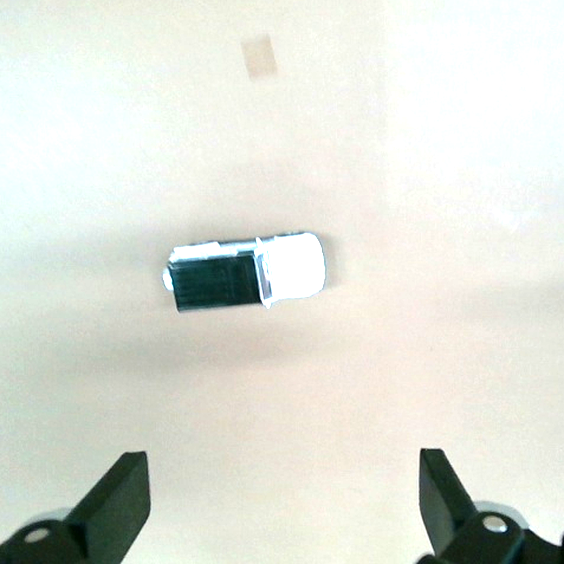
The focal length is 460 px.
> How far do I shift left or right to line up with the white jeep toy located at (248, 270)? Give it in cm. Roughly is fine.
4 cm left
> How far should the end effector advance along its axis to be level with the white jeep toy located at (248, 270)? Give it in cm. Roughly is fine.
21 cm
